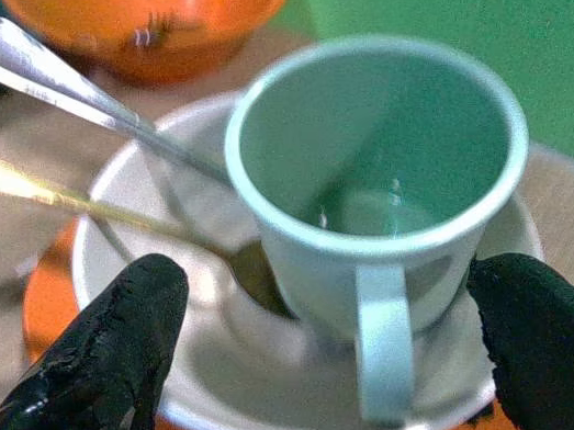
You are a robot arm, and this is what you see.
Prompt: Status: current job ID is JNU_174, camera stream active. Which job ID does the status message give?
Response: The job ID is JNU_174.

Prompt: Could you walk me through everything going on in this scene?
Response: A pale mug sits in a white bowl along with two metal utensils, one silver and one more golden, whose handles stick out to the left. There is something orange beneath the bowl and an orange bowl in the background, with a green surface behind. Two black gripper fingers reach in from the lower left and right edges.

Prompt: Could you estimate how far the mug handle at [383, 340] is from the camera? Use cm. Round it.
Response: 10

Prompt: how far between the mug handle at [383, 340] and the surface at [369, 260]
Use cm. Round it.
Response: 2

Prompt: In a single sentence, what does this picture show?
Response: It shows a close-up of a light-coloured mug sitting with metal utensils inside a white bowl, with an orange bowl behind it.

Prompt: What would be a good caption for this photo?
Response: A pale mug and two metal utensils rest in a white bowl between black gripper fingers.

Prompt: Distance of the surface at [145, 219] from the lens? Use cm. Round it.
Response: 17

